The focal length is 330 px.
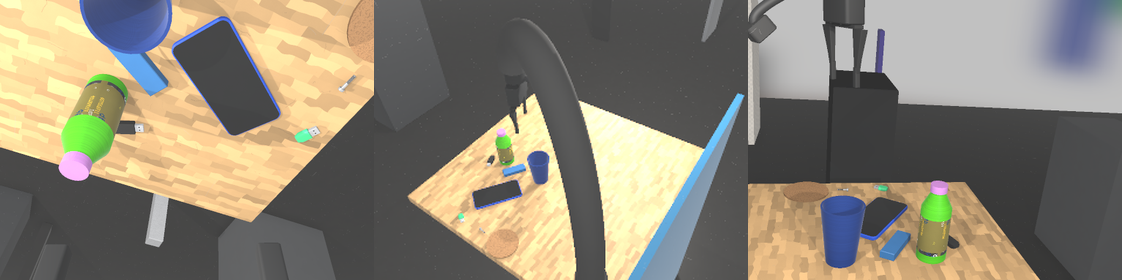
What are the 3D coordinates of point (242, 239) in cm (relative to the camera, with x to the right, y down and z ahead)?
(32.3, 58.0, 193.9)

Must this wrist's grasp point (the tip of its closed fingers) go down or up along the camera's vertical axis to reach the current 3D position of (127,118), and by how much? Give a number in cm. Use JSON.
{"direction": "up", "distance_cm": 7.2}

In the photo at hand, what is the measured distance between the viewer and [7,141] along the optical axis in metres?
0.515

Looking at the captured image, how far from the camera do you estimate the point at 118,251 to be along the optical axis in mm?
2504

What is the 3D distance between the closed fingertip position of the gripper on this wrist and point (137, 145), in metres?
0.382

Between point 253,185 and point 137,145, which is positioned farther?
point 253,185

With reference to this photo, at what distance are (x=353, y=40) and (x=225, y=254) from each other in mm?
1909

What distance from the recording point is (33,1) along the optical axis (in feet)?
1.203

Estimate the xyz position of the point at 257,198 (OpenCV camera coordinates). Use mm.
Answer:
(119, 100, 569)

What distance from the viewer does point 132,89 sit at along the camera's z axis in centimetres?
43.6

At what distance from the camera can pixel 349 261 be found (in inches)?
94.46

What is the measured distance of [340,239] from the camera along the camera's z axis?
222.0 cm

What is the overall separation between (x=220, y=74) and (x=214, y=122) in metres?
0.082

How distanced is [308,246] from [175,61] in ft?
6.341

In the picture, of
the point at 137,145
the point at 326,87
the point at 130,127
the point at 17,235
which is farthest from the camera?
the point at 17,235

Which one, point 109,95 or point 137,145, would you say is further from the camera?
point 137,145

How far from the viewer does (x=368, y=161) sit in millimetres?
1733

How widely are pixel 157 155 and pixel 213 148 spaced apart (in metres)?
0.086

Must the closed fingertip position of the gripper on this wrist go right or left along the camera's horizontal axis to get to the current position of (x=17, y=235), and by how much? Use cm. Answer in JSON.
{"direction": "left", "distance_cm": 103.5}

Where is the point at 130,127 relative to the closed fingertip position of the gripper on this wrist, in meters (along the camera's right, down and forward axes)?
(-0.069, -0.059, 0.339)

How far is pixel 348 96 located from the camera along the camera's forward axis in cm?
42.3

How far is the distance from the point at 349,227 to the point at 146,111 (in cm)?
208.1

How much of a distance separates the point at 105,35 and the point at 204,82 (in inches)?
6.22

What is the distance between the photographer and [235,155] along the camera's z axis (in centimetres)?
50.4

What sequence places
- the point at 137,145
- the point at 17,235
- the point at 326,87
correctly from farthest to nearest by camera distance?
the point at 17,235 → the point at 137,145 → the point at 326,87

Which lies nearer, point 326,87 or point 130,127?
point 326,87

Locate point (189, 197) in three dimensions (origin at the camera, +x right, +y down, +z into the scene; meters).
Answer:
(0.005, 0.101, 0.580)
